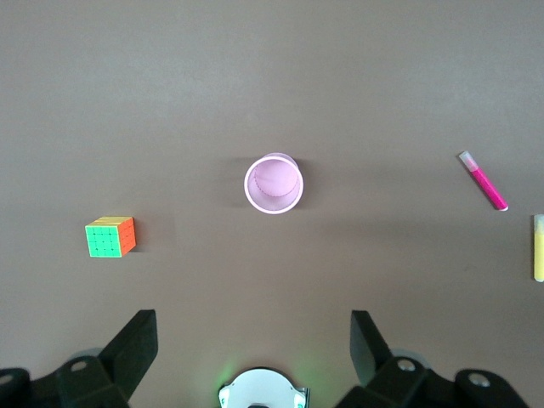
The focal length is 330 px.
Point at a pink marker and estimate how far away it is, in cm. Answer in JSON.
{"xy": [484, 180], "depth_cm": 57.1}
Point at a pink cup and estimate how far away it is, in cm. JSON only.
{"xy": [274, 184], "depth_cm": 59.4}
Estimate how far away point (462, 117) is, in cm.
55.5
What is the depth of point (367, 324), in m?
0.134
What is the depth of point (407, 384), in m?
0.096
